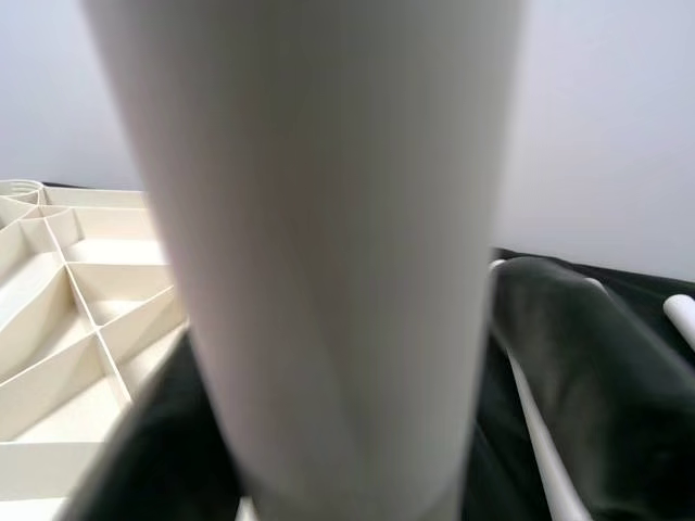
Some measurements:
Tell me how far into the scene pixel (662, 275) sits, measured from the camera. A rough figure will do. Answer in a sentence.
The camera is separated from pixel (662, 275) by 43 centimetres.
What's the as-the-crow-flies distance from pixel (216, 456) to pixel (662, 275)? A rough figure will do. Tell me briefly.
Straight-line distance, pixel (216, 456) to pixel (662, 275): 49 centimetres.
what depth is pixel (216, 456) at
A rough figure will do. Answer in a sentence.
From the lens, pixel (216, 456) is about 6 centimetres away.
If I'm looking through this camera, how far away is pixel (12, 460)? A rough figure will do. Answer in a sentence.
The picture puts pixel (12, 460) at a depth of 20 centimetres.
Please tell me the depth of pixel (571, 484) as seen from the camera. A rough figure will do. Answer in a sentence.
Pixel (571, 484) is at a depth of 7 centimetres.
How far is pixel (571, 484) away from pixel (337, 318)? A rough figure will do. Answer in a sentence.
The estimated distance from pixel (337, 318) to pixel (571, 484) is 4 centimetres.
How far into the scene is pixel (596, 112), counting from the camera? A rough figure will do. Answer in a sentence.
From the viewpoint of this photo, pixel (596, 112) is 39 centimetres away.
